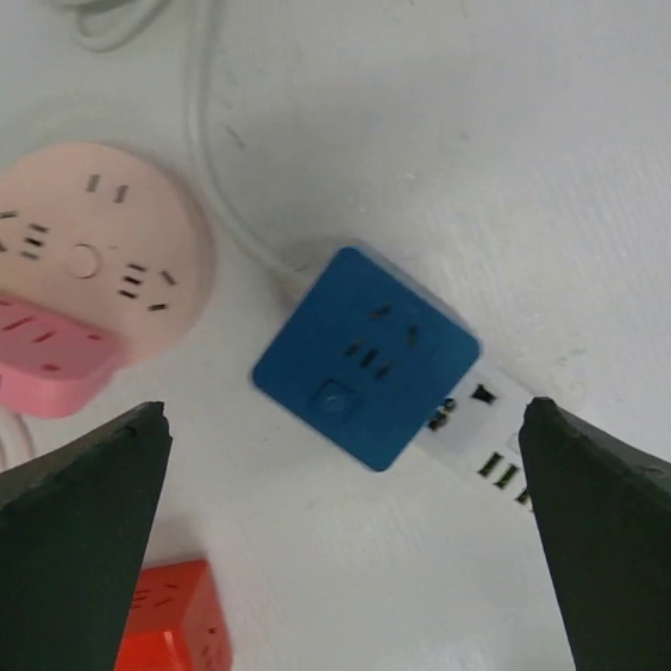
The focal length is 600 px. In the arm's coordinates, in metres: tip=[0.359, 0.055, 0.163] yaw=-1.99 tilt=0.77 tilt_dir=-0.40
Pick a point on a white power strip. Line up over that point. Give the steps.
White power strip: pixel (482, 441)
Going straight down, the gripper lands at: (346, 366)
Gap right in the image ≈ 0.067 m
Gap up in the image ≈ -0.051 m
Image right, in the arm's axes = (cos(yaw), sin(yaw)) = (cos(-1.99), sin(-1.99)) = (-0.407, -0.913)
Image up, in the arm's axes = (-sin(yaw), cos(yaw)) = (0.913, -0.407)
Move = gap right × image right + gap up × image up = 0.067 × (-0.407, -0.913) + (-0.051) × (0.913, -0.407) = (-0.074, -0.040) m
New position = tip + move = (0.359, 0.055) + (-0.074, -0.040) = (0.285, 0.015) m
Distance to move = √((-0.074)² + (-0.040)²) = 0.084 m
Lined up before the move (within 0.02 m)? 0.084 ≥ 0.02, so no
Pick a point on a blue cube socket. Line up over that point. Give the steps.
Blue cube socket: pixel (366, 357)
Going straight down, the gripper lands at: (346, 366)
Gap right in the image ≈ 0.007 m
Gap up in the image ≈ 0.003 m
Image right, in the arm's axes = (cos(yaw), sin(yaw)) = (cos(-1.99), sin(-1.99)) = (-0.407, -0.913)
Image up, in the arm's axes = (-sin(yaw), cos(yaw)) = (0.913, -0.407)
Move = gap right × image right + gap up × image up = 0.007 × (-0.407, -0.913) + 0.003 × (0.913, -0.407) = (0.000, -0.008) m
New position = tip + move = (0.359, 0.055) + (0.000, -0.008) = (0.359, 0.047) m
Distance to move = √(0.000² + (-0.008)²) = 0.008 m
Lined up before the move (within 0.02 m)? 0.008 < 0.02, so yes
